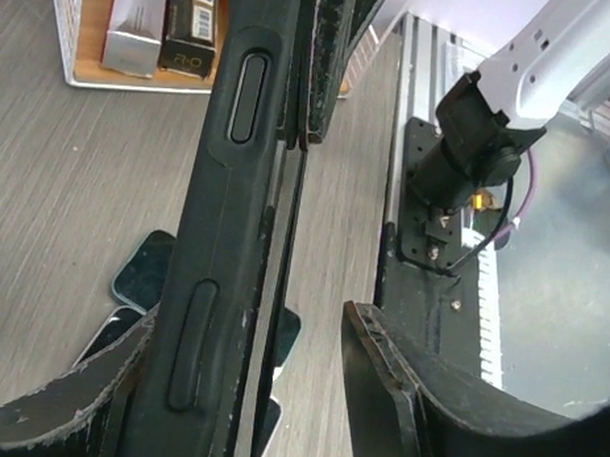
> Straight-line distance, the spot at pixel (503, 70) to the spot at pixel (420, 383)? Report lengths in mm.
446 mm
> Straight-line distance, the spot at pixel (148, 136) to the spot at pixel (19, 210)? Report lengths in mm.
135 mm
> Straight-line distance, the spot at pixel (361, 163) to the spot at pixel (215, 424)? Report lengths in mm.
551 mm
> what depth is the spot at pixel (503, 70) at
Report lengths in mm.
480 mm
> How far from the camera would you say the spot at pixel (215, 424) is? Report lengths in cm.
7.1 cm
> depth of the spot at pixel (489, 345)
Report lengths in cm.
54.5 cm
